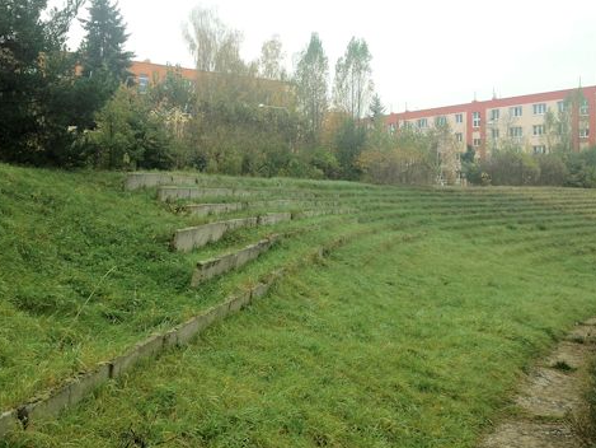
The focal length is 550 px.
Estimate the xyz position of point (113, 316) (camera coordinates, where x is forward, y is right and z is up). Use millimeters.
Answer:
(4929, -1669, -833)

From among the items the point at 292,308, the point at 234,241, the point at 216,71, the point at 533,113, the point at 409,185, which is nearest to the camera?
the point at 292,308

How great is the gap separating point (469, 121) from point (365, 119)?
3306 centimetres

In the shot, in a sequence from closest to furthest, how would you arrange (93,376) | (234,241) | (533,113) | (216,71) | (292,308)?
(93,376)
(292,308)
(234,241)
(216,71)
(533,113)

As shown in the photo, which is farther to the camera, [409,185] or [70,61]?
[409,185]

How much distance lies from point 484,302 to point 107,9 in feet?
115

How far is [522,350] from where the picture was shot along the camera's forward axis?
290 inches

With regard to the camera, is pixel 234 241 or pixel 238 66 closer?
pixel 234 241

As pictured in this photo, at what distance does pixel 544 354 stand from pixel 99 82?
8302 mm

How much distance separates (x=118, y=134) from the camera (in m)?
11.7

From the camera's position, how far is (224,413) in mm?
3733

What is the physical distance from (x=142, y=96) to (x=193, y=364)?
19629mm

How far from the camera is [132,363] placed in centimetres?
407

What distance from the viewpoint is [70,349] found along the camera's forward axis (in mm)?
4015

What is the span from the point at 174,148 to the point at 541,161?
32.4 metres

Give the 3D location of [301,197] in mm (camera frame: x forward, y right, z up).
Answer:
(16134, 102, 757)

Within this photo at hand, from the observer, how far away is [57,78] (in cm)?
942

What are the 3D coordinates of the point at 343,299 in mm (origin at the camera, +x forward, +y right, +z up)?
(7923, 649, -1079)

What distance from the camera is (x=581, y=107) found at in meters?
54.1

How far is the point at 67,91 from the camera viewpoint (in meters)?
9.33

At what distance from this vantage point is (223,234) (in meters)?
8.84

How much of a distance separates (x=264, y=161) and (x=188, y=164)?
4767 mm

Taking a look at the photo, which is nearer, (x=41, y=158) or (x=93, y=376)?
(x=93, y=376)
